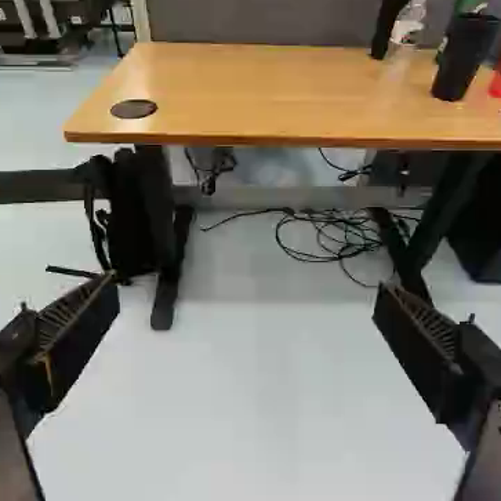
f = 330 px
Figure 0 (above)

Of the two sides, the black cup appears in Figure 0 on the right.
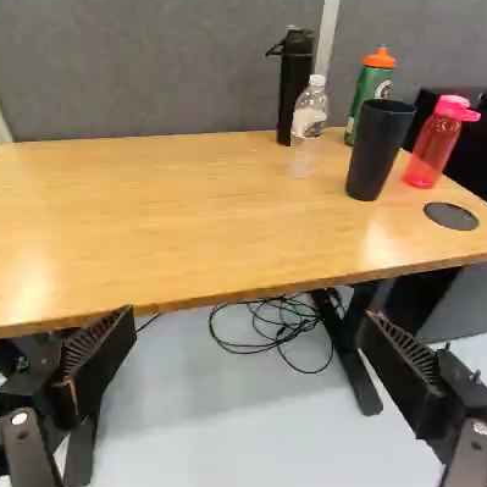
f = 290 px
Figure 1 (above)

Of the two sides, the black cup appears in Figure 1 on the right.
